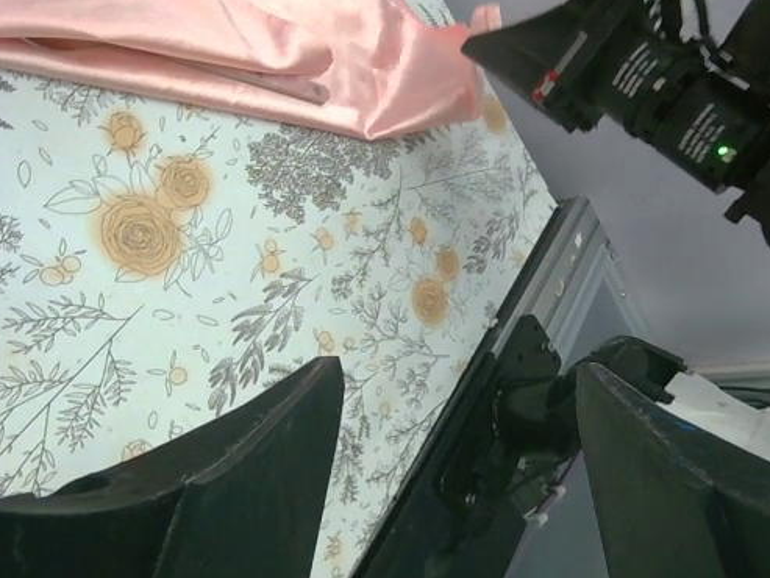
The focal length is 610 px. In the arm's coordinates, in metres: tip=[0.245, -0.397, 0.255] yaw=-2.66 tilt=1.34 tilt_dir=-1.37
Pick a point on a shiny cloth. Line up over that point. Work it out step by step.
Shiny cloth: at (272, 19)
Spot straight below the gripper: (90, 435)
Gap right in the picture ~ 0.052 m
Gap up in the picture ~ 0.273 m
Picture right, in the arm's axes = (cos(yaw), sin(yaw)) = (cos(-2.66), sin(-2.66)) = (-0.886, -0.463)
Picture up, in the arm's axes = (-sin(yaw), cos(yaw)) = (0.463, -0.886)
Move = gap right * picture right + gap up * picture up = 0.052 * (-0.886, -0.463) + 0.273 * (0.463, -0.886) = (0.080, -0.266) m
Target = tip + move = (0.245, -0.397) + (0.080, -0.266) = (0.325, -0.663) m
Distance to move = sqrt(0.080**2 + (-0.266)**2) = 0.278 m
Lined up to begin with (within 0.02 m)? 0.278 >= 0.02, so no
